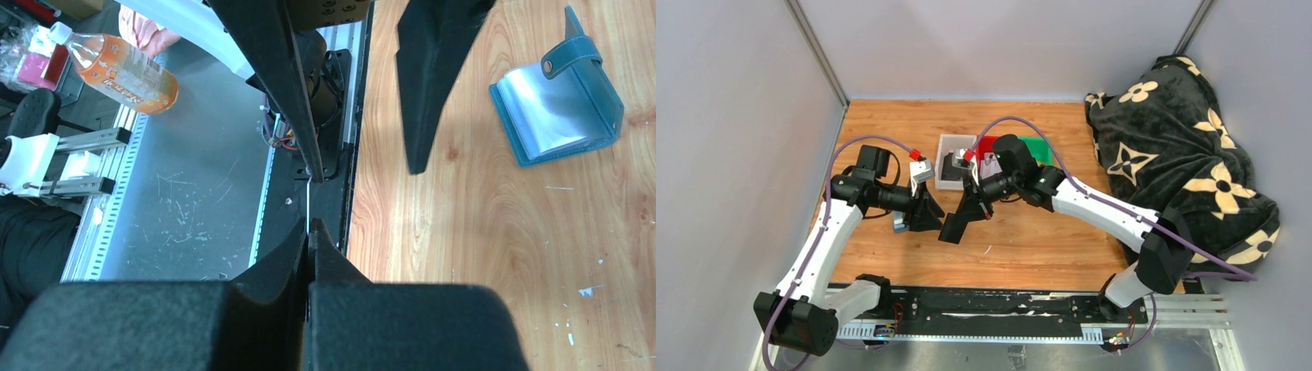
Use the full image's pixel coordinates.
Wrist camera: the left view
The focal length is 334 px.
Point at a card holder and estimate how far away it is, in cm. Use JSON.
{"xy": [557, 108], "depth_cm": 30.9}
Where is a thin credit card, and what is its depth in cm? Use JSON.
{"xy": [308, 202], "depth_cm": 43.2}
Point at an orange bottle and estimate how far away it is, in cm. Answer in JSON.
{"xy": [125, 69], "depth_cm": 56.0}
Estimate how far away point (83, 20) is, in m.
3.37
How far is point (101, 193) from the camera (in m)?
0.65
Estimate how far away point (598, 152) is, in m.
0.31
